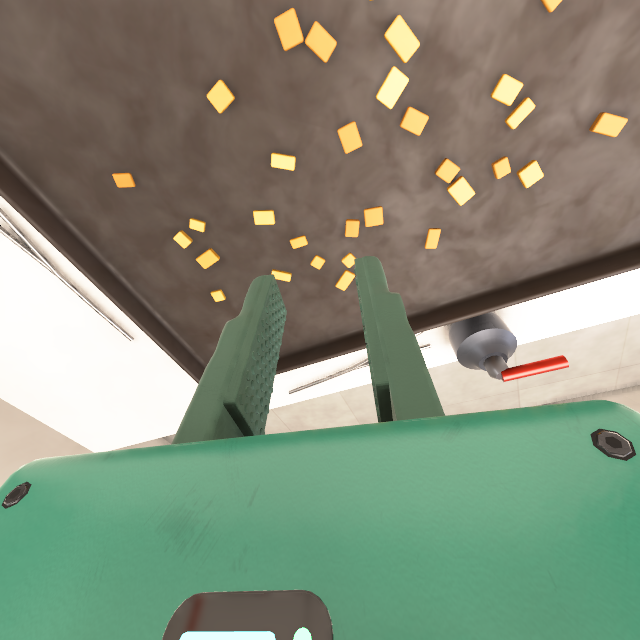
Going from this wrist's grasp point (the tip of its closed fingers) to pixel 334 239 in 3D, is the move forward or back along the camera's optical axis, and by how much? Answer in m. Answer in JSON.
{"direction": "forward", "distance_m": 0.180}

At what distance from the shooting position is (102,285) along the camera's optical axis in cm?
34.3

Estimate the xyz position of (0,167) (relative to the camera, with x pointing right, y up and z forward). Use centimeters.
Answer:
(-31.2, 14.9, 28.4)

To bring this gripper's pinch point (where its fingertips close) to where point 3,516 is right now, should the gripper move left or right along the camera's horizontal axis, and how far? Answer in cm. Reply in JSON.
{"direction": "left", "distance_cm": 5.2}

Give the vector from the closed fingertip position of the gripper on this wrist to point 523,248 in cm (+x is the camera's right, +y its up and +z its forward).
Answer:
(22.5, 5.6, 17.7)

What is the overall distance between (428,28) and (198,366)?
456mm

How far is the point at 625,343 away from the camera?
1342mm

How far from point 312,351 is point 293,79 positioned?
301 millimetres

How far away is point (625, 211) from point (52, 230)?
1.948ft

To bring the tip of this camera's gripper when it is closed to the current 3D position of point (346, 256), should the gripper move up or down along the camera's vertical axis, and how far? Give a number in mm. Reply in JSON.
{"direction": "up", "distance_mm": 50}

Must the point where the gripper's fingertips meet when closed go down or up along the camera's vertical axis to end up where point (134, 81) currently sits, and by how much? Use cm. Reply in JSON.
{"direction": "up", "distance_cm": 18.0}

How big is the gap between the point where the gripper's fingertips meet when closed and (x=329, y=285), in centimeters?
21.8

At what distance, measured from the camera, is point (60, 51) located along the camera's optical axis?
0.24 metres

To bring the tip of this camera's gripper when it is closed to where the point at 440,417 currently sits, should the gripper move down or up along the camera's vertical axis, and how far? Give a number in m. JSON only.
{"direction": "down", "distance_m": 0.039}

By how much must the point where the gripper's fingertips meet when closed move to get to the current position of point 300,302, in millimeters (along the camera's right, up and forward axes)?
(-25, 0, 234)

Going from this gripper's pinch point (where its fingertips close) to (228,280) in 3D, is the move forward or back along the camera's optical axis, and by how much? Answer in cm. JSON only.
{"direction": "forward", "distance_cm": 21.8}

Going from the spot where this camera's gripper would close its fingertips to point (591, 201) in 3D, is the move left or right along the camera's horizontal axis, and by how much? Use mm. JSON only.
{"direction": "right", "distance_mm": 270}

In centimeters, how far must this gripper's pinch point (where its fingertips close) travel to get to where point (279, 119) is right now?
19.7

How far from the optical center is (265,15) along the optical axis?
22.0 centimetres

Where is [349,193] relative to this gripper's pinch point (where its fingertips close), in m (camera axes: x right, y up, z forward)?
(0.030, 0.105, 0.150)
